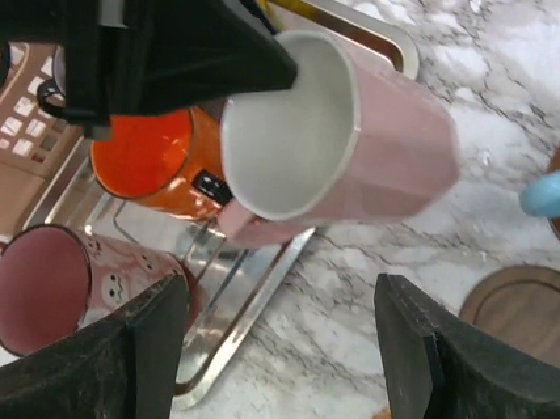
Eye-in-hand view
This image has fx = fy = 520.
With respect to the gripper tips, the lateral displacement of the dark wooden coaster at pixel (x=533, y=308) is 6.1 in right.
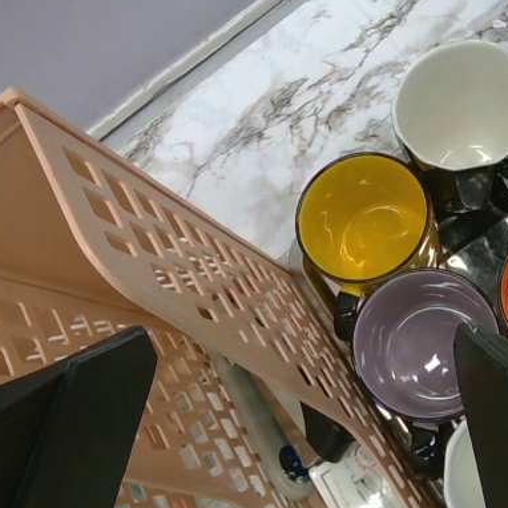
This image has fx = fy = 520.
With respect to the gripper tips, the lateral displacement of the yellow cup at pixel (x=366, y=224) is 1.5 in right.
